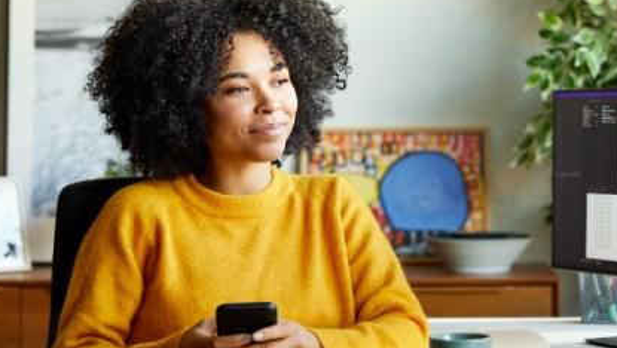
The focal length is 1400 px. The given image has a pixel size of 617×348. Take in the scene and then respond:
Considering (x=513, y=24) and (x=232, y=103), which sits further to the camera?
(x=513, y=24)

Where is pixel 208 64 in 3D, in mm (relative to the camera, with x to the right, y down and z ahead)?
(-151, -167, 2160)

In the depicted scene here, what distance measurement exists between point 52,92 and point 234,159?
1.89m

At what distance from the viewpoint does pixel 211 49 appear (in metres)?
2.17

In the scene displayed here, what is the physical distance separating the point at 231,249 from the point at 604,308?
80 cm

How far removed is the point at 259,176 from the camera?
85.4 inches

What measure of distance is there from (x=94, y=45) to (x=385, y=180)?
885 mm

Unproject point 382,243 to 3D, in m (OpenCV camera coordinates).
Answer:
(0.11, 0.11, 2.16)

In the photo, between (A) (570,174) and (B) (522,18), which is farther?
(B) (522,18)

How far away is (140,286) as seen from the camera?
2058 mm

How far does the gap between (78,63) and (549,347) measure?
209cm

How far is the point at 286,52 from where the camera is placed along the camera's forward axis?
7.34ft

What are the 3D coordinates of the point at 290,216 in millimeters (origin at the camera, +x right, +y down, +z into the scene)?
(-26, 64, 2140)

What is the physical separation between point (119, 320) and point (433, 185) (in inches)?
76.7

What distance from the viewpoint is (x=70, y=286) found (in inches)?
82.3

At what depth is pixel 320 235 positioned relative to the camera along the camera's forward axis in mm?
2135

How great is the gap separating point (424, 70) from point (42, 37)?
1061 mm

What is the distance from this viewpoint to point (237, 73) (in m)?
2.16

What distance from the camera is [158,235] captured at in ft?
6.81

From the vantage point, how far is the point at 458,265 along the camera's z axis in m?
3.63

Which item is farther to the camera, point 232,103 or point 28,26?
point 28,26
